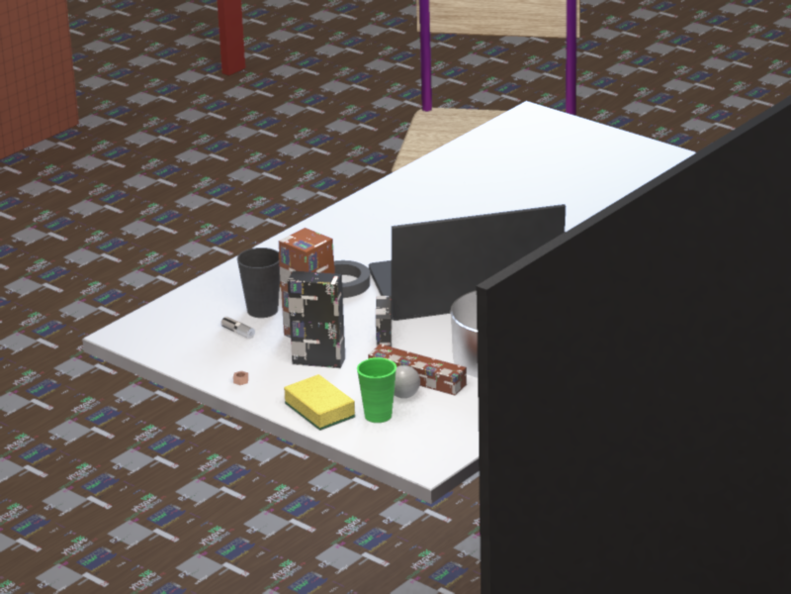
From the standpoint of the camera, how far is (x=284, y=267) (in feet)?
13.78

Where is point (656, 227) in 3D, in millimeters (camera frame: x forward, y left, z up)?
(3867, -428, 115)

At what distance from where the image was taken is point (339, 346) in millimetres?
4139

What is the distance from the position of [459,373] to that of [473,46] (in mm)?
3834

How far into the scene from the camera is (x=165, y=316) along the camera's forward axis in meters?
4.35

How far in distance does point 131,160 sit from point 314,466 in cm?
182.9

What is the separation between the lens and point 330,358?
163.61 inches

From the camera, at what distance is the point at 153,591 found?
5107mm

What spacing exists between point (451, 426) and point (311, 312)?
33.7cm

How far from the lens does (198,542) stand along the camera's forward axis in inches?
207.46

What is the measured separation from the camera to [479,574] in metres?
5.13

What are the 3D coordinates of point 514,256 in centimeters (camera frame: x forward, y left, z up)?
(428.4, -21.7, 7.3)

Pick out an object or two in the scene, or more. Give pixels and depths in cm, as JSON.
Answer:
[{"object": "cup", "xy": [260, 280], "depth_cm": 428.6}, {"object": "laptop", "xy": [458, 255], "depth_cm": 425.4}]

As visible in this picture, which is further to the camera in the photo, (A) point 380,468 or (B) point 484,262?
(B) point 484,262

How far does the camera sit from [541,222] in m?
4.25

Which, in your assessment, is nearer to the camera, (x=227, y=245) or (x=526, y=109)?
(x=526, y=109)

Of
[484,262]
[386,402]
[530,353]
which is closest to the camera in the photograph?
[530,353]

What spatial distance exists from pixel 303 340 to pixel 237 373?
0.13m
